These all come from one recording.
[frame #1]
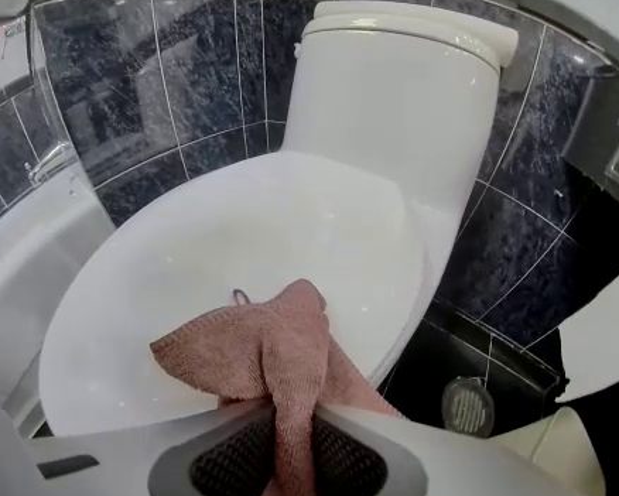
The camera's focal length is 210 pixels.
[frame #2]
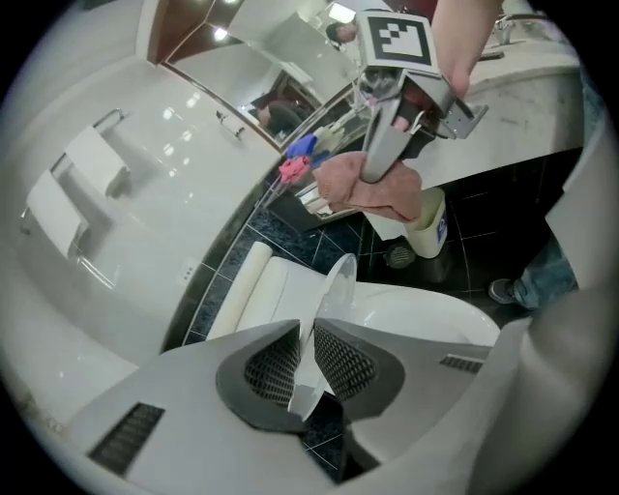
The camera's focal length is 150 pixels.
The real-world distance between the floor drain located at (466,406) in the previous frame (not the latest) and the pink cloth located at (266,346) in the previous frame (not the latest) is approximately 27 inches.
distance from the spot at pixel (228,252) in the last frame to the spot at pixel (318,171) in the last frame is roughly 20 inches
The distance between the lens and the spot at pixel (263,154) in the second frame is 27 inches.
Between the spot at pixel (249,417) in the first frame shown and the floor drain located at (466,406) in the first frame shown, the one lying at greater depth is the floor drain located at (466,406) in the first frame shown.
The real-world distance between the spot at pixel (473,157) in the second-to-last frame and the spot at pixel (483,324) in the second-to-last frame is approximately 24 inches.
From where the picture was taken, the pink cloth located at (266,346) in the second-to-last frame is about 4 inches away.
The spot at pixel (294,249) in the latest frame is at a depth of 29 inches.
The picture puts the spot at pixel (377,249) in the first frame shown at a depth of 9 inches.
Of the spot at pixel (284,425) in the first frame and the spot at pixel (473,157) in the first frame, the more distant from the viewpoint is the spot at pixel (473,157) in the first frame.
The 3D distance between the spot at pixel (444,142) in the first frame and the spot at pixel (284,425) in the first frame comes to 17 inches.
